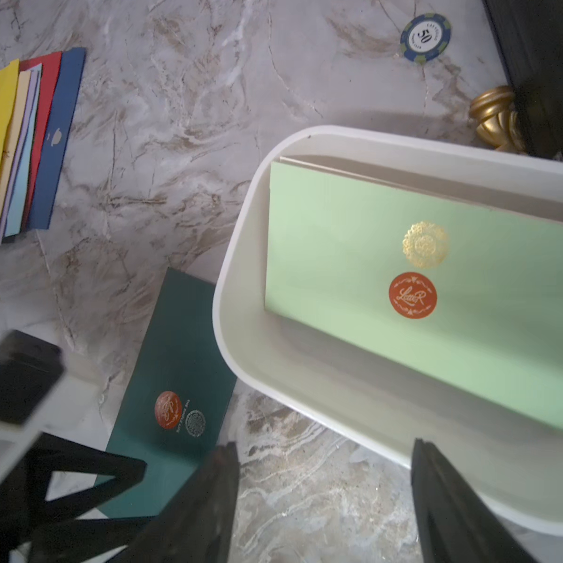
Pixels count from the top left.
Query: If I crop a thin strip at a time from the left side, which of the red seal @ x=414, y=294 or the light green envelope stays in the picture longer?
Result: the light green envelope
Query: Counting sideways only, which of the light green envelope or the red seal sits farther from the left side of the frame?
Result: the light green envelope
